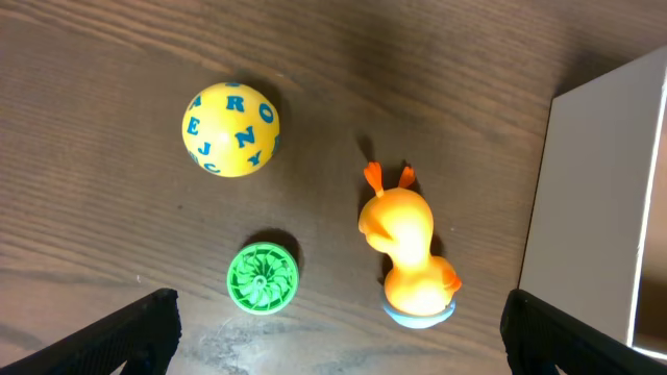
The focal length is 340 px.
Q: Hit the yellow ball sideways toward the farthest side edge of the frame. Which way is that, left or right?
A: right
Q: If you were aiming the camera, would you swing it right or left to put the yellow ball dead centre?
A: left
